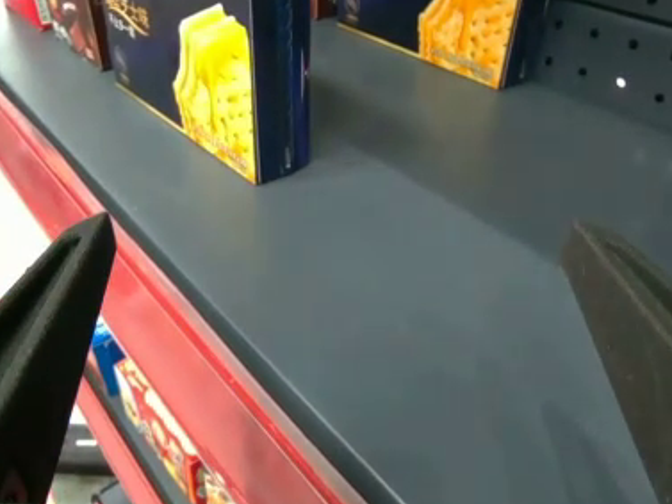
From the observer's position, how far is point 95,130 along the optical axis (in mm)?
343

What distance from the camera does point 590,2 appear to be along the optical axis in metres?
0.389

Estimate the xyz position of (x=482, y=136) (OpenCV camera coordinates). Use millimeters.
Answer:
(88, -70, 362)

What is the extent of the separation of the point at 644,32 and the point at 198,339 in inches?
12.99

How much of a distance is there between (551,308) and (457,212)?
7.1 centimetres

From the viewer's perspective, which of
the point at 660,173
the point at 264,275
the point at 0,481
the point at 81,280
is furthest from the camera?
the point at 660,173

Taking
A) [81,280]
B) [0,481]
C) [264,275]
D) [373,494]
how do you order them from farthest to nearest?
[264,275], [373,494], [81,280], [0,481]

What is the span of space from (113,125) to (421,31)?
23.6cm

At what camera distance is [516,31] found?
15.57 inches

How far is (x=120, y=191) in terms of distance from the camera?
0.299 meters

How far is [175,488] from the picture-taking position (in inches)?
22.49

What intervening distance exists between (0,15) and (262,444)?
472 mm

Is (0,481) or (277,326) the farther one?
(277,326)

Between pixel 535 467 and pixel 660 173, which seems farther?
pixel 660 173

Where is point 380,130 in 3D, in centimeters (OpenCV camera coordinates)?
(2.7, -7.4, 35.8)

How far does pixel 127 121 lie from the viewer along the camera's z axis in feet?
1.158

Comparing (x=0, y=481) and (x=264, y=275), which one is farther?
(x=264, y=275)

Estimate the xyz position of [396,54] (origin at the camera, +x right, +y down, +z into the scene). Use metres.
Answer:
(0.047, -0.154, 0.459)

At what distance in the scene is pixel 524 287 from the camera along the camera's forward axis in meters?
0.260

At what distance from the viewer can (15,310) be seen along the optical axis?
0.090 m

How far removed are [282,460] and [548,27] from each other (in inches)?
13.77

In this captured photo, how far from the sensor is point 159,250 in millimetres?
267

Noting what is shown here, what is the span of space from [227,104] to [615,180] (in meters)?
0.214
